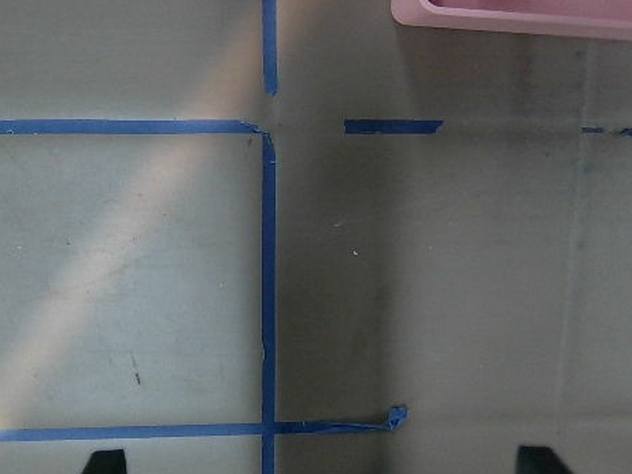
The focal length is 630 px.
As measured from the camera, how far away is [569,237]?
0.510 m

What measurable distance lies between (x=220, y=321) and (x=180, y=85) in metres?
0.181

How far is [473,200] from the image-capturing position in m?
0.495

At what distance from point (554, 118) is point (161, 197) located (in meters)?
0.303

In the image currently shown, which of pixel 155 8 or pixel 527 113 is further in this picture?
pixel 527 113

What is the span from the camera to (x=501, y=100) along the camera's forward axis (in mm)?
482

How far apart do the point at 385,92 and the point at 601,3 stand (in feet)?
0.563

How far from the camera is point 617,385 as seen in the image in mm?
541

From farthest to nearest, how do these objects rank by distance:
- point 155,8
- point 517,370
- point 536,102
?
1. point 517,370
2. point 536,102
3. point 155,8

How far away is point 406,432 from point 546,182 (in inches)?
8.98

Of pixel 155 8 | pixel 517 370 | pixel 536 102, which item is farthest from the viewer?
pixel 517 370

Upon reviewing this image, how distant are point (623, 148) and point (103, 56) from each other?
0.397m

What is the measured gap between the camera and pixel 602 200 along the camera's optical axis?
508 mm

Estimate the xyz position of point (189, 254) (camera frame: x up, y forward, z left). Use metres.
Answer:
(-0.013, 0.477, 0.096)

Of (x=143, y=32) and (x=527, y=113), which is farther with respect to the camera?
(x=527, y=113)

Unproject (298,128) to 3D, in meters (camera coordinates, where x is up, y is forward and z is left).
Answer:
(0.081, 0.469, 0.013)

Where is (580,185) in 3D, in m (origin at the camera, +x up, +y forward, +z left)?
(0.040, 0.503, -0.204)

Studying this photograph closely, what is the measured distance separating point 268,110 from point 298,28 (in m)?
0.062

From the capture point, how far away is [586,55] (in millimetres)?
482

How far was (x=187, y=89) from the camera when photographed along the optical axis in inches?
17.86

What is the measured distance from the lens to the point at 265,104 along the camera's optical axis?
46.2cm

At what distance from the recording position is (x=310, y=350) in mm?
503
